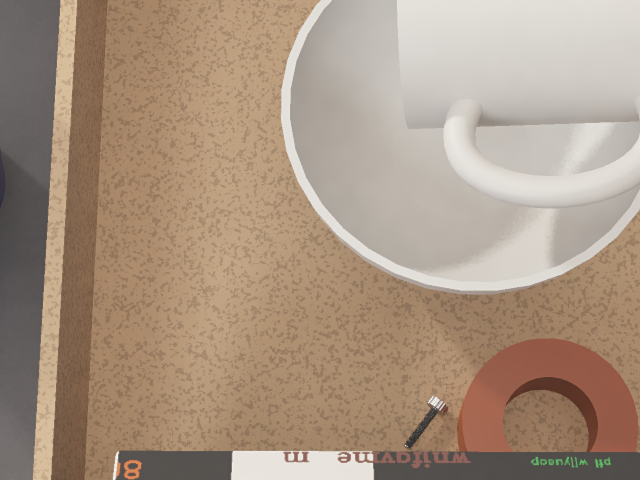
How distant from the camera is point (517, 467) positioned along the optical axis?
47.2cm

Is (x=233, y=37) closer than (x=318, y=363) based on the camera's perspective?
No

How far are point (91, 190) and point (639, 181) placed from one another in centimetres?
19.4

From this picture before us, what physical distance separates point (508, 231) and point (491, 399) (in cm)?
6.7

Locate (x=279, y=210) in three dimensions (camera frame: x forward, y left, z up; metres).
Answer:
(0.585, 0.015, 0.011)

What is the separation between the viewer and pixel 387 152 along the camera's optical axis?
1.928ft

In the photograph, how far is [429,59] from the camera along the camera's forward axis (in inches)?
19.65

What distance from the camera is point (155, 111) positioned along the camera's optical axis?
0.597 metres

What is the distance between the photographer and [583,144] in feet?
1.909

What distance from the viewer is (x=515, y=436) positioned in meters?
0.559

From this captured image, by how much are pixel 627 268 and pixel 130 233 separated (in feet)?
0.586

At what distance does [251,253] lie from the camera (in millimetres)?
580

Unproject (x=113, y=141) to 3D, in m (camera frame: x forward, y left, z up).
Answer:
(0.593, 0.076, 0.036)

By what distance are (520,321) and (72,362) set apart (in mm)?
159

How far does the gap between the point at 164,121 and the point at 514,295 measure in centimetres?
14.3

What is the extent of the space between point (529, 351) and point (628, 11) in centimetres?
12.5

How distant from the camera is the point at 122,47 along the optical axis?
0.605m

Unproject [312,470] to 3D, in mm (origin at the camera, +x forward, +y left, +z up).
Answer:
(470, 2, -67)

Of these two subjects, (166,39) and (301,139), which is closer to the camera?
(301,139)

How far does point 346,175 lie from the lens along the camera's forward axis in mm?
577
